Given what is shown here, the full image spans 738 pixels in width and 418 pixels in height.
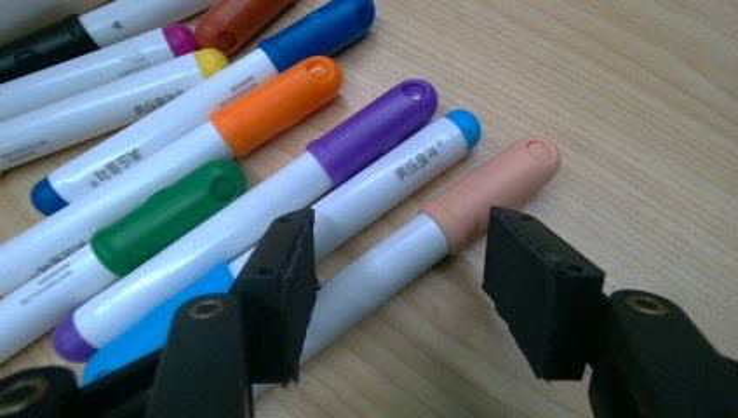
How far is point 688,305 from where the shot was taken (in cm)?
11.0

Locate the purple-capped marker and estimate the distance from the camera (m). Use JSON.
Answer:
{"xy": [369, 131], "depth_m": 0.121}

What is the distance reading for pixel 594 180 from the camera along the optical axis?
4.97 inches

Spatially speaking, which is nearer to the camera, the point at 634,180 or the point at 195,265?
the point at 195,265

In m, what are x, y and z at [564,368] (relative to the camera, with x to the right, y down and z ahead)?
(0.037, 0.030, 0.070)

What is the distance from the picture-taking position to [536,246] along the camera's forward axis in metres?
0.073

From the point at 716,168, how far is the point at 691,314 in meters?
0.052

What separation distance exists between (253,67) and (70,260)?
0.083 m

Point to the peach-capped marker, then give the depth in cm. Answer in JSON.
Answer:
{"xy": [470, 204], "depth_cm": 11.3}

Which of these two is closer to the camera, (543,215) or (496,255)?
(496,255)

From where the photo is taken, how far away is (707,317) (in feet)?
0.358

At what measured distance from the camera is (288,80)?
0.419 ft

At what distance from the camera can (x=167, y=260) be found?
106 mm

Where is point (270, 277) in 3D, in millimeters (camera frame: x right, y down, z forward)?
(-17, 12, 65)

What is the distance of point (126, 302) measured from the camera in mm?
103

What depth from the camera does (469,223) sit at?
0.113 meters

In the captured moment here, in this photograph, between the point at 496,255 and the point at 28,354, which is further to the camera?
the point at 28,354

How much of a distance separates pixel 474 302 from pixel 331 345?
1.75 inches

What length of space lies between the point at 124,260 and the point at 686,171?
7.09 inches
